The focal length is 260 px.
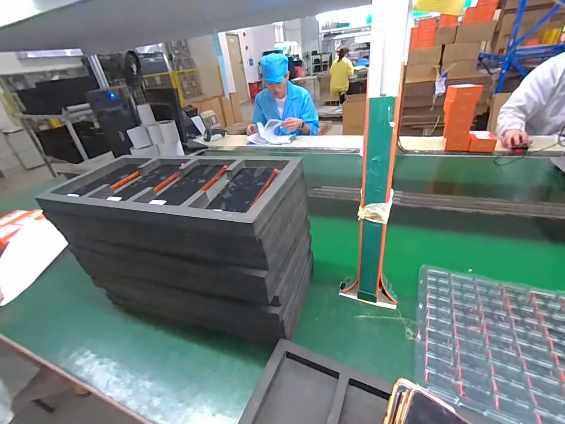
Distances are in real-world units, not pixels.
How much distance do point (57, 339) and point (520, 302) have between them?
1387 mm

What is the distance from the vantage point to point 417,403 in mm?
294

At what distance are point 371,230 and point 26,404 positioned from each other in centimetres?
151.9

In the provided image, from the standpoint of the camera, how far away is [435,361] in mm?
453

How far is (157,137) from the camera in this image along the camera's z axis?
1.540 metres

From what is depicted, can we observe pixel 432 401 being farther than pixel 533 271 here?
No

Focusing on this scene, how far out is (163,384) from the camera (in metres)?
0.495

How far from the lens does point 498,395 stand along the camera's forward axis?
39.9 centimetres

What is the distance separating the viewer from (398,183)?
144.2 centimetres

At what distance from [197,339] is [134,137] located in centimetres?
134.8

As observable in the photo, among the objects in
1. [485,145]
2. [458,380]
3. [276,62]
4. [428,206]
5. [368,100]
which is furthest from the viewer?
[276,62]

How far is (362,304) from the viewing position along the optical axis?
0.582 meters

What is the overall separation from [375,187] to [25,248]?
124.7 centimetres

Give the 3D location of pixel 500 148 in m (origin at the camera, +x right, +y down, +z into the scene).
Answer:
(1.063, -0.310, 1.272)

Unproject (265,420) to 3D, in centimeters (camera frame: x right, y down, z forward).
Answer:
(-2.7, 32.0, 40.0)

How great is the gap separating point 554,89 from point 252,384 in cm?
198.0

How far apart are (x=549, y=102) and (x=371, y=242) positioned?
1.678m

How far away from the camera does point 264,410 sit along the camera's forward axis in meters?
0.413

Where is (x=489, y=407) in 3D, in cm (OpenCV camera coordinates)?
(30.8, 29.1, 38.9)

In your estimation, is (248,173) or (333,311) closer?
(248,173)

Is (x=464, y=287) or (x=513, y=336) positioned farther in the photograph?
(x=464, y=287)

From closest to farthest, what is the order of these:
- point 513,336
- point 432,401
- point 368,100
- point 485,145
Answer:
point 432,401
point 368,100
point 513,336
point 485,145

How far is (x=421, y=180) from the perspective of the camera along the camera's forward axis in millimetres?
1398
